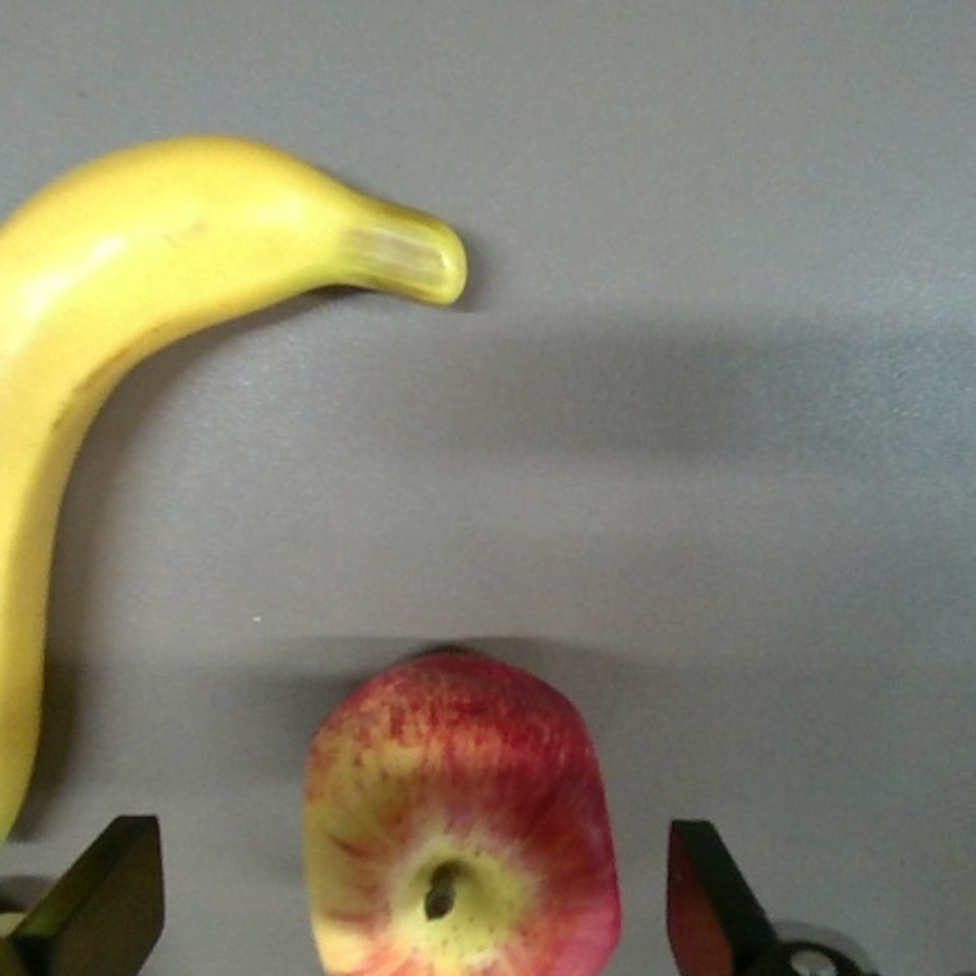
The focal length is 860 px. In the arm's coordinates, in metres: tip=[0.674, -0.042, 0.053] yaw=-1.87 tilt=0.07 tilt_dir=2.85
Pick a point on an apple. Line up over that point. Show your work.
Apple: at (458, 844)
Where the gripper would land: (414, 866)
Error right in the image: about 0.008 m
Error up in the image: about 0.007 m
Image right, in the arm's axes = (cos(yaw), sin(yaw)) = (cos(-1.87), sin(-1.87)) = (-0.295, -0.956)
Image up, in the arm's axes = (-sin(yaw), cos(yaw)) = (0.956, -0.295)
Move = error right * image right + error up * image up = 0.008 * (-0.295, -0.956) + 0.007 * (0.956, -0.295) = (0.004, -0.010) m
Target = tip + move = (0.674, -0.042) + (0.004, -0.010) = (0.678, -0.052) m
Length of the move = sqrt(0.004^2 + (-0.010)^2) = 0.011 m
Already lined up (within 0.02 m)? 0.011 < 0.02, so yes
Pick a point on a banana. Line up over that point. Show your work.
Banana: at (167, 238)
Where the gripper would land: (414, 866)
Error right in the image: about -0.046 m
Error up in the image: about 0.120 m
Image right, in the arm's axes = (cos(yaw), sin(yaw)) = (cos(-1.87), sin(-1.87)) = (-0.295, -0.956)
Image up, in the arm's axes = (-sin(yaw), cos(yaw)) = (0.956, -0.295)
Move = error right * image right + error up * image up = -0.046 * (-0.295, -0.956) + 0.120 * (0.956, -0.295) = (0.128, 0.009) m
Target = tip + move = (0.674, -0.042) + (0.128, 0.009) = (0.802, -0.033) m
Length of the move = sqrt(0.128^2 + 0.009^2) = 0.128 m
Already lined up (within 0.02 m)? 0.128 >= 0.02, so no
